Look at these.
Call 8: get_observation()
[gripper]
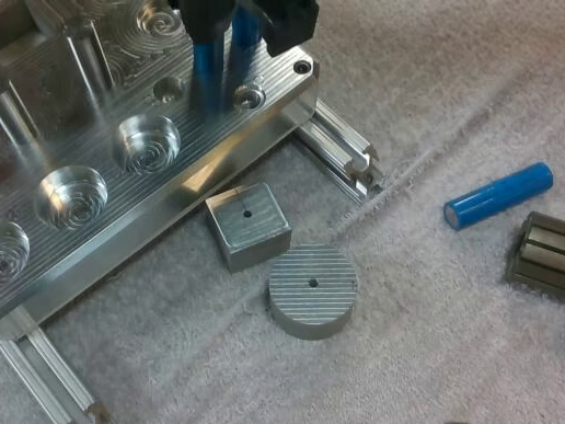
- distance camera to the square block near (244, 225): 390 millimetres.
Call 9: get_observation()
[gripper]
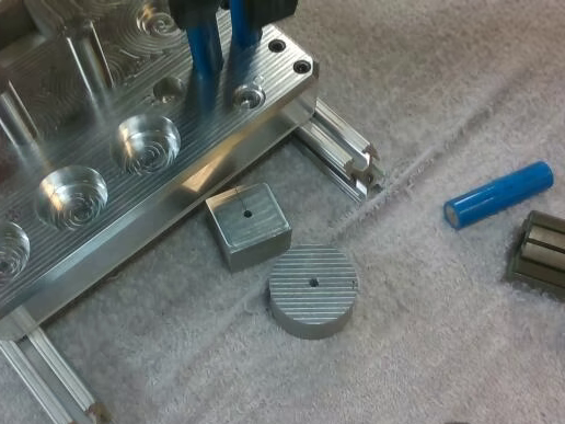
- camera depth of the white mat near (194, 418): 375 millimetres.
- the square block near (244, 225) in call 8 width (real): 42 millimetres.
